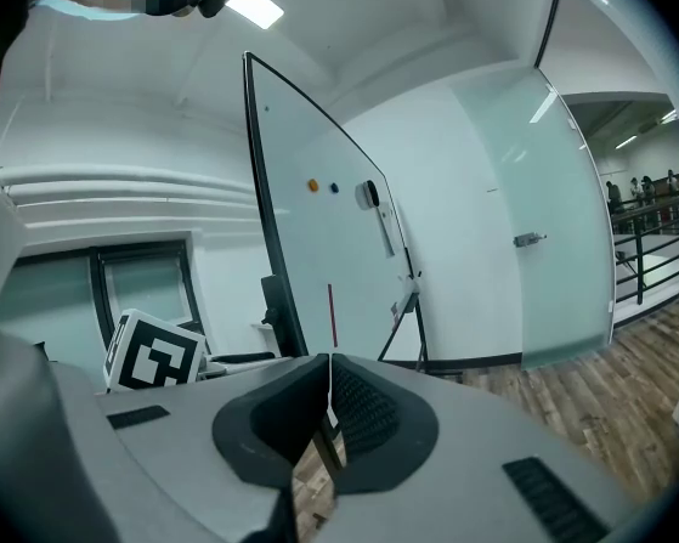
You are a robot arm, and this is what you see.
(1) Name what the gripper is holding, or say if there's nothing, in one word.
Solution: Nothing
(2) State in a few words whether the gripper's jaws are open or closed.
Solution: Closed, or nearly so
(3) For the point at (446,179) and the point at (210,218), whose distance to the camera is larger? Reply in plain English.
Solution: That's the point at (210,218).
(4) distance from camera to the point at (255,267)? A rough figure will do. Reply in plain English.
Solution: The depth is 7 feet.
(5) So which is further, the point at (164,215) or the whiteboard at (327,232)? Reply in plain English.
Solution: The point at (164,215) is the farther one.
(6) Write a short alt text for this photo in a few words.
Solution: Gripper facing a whiteboard in an office
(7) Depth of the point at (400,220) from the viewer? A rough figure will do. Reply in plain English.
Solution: I'd say 5 feet.
